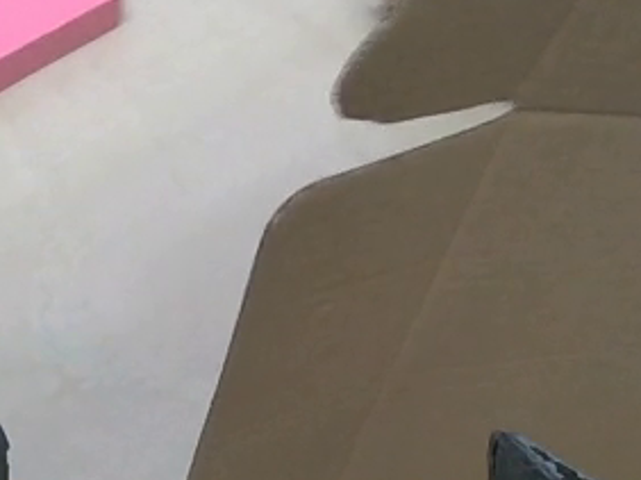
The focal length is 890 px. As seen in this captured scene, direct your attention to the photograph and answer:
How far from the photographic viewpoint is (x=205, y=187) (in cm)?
51.3

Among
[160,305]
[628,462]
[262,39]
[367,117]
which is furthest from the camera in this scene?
[262,39]

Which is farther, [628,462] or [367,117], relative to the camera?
[628,462]

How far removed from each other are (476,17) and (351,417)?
0.11 meters

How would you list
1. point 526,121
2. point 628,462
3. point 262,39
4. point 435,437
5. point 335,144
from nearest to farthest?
point 526,121
point 435,437
point 628,462
point 335,144
point 262,39

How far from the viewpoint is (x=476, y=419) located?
0.24m

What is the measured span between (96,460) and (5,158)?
19.0cm

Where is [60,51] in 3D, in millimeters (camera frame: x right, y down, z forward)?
(-160, -115, 546)

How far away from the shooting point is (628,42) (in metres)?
0.17

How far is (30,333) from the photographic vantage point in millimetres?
439

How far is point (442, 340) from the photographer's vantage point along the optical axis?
215mm

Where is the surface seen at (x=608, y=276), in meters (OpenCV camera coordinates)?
(0.072, 0.009, 0.224)

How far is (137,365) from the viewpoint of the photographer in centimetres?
44.0

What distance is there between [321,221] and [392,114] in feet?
0.08

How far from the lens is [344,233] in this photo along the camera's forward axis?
0.17 metres

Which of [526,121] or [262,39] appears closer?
[526,121]

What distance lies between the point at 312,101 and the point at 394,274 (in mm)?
392

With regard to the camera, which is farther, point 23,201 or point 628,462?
point 23,201

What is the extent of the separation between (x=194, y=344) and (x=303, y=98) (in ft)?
0.63

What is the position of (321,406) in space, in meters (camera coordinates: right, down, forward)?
(0.000, 0.040, 0.211)

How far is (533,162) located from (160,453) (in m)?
0.28

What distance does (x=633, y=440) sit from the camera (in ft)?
0.93

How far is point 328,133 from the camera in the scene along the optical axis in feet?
1.83
